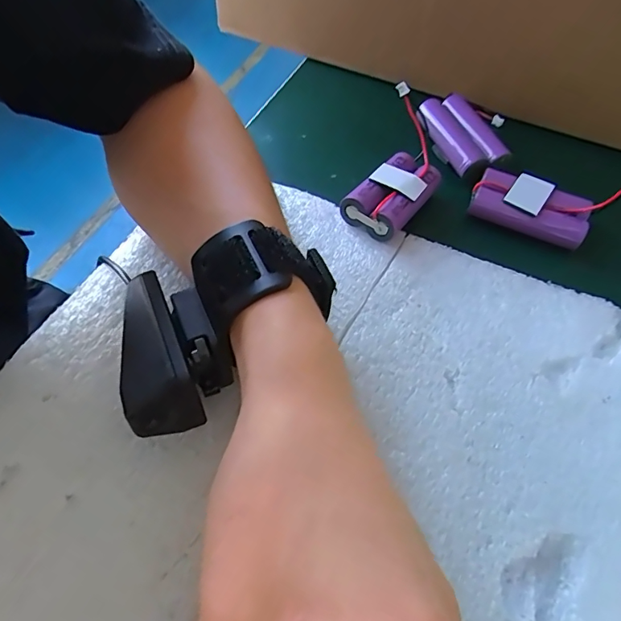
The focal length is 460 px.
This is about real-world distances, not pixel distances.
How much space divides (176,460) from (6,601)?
0.245 ft

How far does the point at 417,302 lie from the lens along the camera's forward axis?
0.242m

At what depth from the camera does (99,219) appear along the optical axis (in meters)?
1.198

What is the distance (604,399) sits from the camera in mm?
217

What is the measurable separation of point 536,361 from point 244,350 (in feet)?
0.492

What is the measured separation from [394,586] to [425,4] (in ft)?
1.168

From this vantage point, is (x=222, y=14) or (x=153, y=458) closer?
(x=153, y=458)

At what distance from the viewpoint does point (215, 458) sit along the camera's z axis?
19.5 cm

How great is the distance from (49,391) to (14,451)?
0.091 feet

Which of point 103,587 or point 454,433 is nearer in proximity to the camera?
point 103,587

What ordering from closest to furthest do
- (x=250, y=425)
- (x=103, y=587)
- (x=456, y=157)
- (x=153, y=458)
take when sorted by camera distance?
(x=250, y=425) < (x=103, y=587) < (x=153, y=458) < (x=456, y=157)

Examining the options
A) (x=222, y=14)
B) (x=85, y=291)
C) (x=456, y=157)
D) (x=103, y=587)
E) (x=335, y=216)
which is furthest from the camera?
(x=222, y=14)

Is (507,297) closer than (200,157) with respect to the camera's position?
No

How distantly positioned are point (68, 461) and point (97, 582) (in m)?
0.049

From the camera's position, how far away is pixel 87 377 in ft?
0.685

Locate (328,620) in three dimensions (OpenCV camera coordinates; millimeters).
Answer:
(4, 76, 113)

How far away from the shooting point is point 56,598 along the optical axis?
0.168 metres

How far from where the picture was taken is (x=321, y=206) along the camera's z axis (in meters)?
0.279

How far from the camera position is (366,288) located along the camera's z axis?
24.6cm

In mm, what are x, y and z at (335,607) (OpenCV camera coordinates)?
(6, 72, 112)

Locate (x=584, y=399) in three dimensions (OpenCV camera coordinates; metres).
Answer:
(0.127, 0.041, 0.218)

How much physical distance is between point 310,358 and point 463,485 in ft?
0.319

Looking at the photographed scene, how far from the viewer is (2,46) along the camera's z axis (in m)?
0.221
